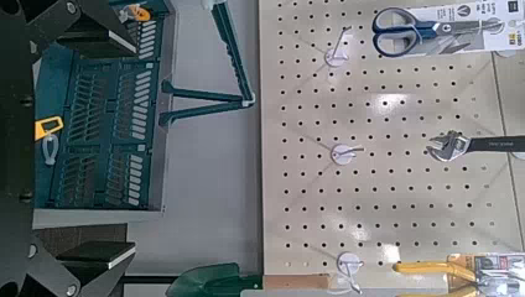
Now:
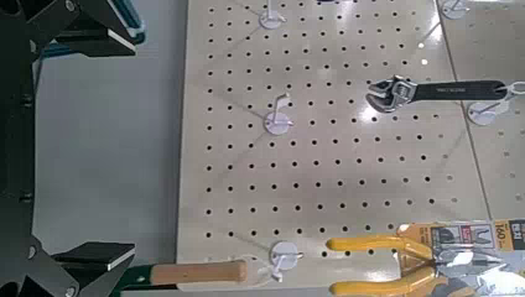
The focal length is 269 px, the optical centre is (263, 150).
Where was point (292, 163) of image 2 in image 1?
[355, 189]
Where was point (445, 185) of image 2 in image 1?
[484, 210]
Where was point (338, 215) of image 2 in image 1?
[392, 233]
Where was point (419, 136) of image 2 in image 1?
[464, 168]
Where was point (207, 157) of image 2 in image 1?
[284, 182]
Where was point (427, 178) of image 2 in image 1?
[469, 205]
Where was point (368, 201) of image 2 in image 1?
[417, 222]
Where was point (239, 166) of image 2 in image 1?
[311, 190]
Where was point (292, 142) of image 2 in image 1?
[355, 171]
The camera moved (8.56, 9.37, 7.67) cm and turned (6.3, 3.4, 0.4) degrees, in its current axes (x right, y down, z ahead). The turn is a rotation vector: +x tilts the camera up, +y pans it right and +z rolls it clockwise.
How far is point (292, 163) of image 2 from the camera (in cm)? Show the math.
Same point in image 1: (355, 189)
Lens distortion: small
With the camera's turn undone = (355, 189) rotated by (-6.3, -3.4, -0.4) degrees = (340, 218)
Parallax in y = 218 - 163 = 55 px
Pixels from centre = 218 - 150 = 68 px
Depth = (focal length * move down - pixels from centre * move ahead) / parallax = (269 * 9.37 - 68 * 7.67) / 55 = (2520.53 - 521.56) / 55 = 1998.97 / 55 = 36.3 cm
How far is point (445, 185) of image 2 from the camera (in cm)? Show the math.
Same point in image 1: (484, 210)
Lens distortion: small
With the camera's turn undone = (484, 210) rotated by (-6.3, -3.4, -0.4) degrees = (465, 237)
Parallax in y = 237 - 185 = 52 px
Pixels from centre = 237 - 150 = 87 px
Depth = (focal length * move down - pixels from centre * move ahead) / parallax = (269 * 9.37 - 87 * 7.67) / 52 = (2520.53 - 667.29) / 52 = 1853.24 / 52 = 35.6 cm
